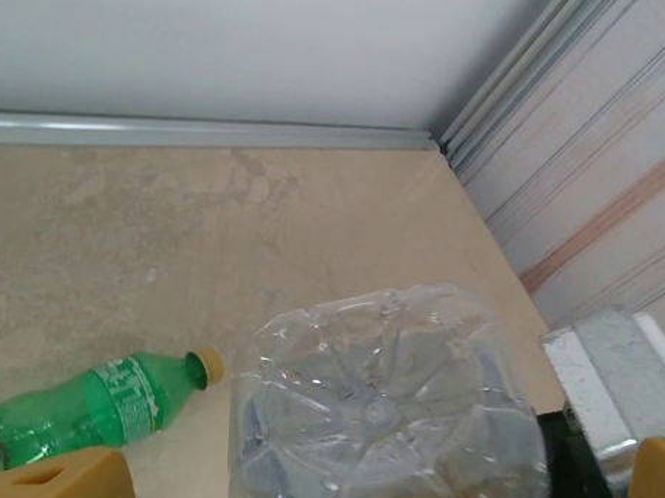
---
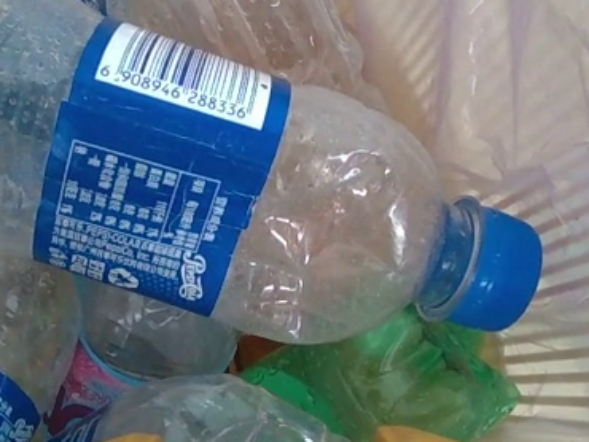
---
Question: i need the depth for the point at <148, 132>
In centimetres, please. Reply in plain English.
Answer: The point at <148, 132> sits about 11.9 centimeters away.

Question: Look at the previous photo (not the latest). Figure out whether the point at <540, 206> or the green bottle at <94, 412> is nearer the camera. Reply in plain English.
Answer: The green bottle at <94, 412> is the nearer one.

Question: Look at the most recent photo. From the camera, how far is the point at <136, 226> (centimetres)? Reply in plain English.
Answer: Estimated at 12.4 centimeters.

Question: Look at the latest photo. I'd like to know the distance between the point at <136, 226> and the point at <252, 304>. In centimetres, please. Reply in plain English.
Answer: 3.1 centimeters

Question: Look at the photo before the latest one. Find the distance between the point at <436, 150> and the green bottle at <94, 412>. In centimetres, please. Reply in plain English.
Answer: I'd say 64.7 centimeters.

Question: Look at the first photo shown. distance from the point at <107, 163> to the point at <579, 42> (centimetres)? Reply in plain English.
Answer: I get 60.5 centimeters.

